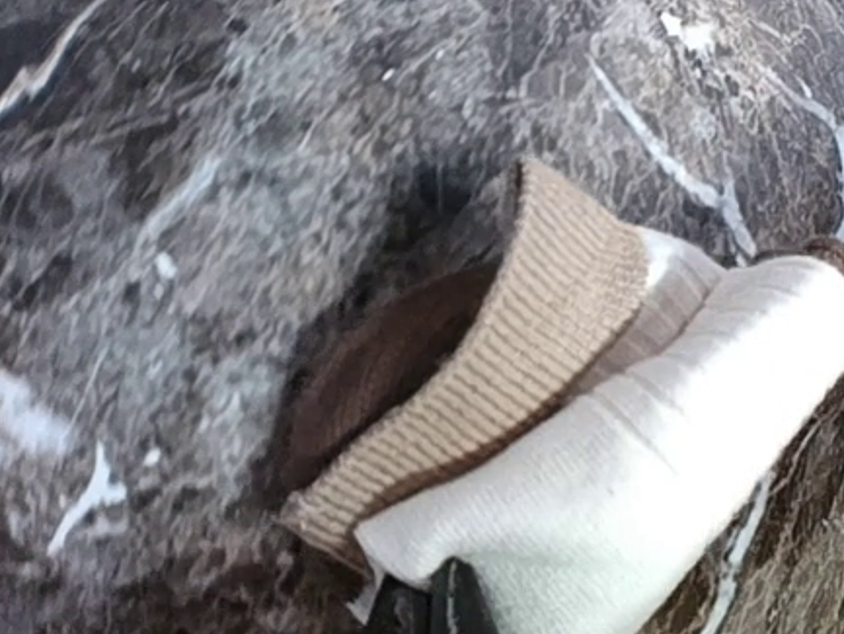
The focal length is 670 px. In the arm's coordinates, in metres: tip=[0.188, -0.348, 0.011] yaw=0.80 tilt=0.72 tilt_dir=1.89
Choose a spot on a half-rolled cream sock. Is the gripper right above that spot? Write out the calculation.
Half-rolled cream sock: pixel (579, 527)
Going straight down, the gripper lands at: (404, 570)
Gap right in the image ≈ 0.016 m
Gap up in the image ≈ 0.011 m
Image right, in the arm's axes = (cos(yaw), sin(yaw)) = (cos(0.80), sin(0.80)) = (0.697, 0.717)
Image up, in the arm's axes = (-sin(yaw), cos(yaw)) = (-0.717, 0.697)
Move = gap right · image right + gap up · image up = 0.016 · (0.697, 0.717) + 0.011 · (-0.717, 0.697) = (0.003, 0.019) m
New position = tip + move = (0.188, -0.348) + (0.003, 0.019) = (0.191, -0.329) m
Length of the move = √(0.003² + 0.019²) = 0.019 m
Lined up (within 0.02 m)? 0.019 < 0.02, so yes
